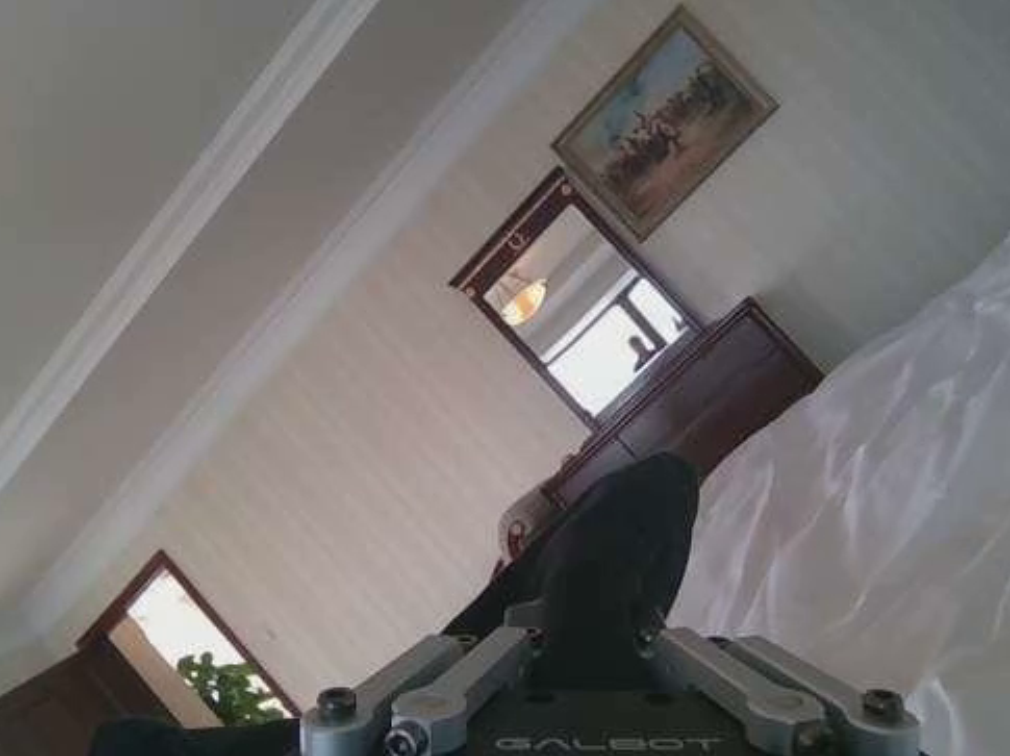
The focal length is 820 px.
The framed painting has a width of 0.80 meters.
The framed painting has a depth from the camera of 3.48 meters.
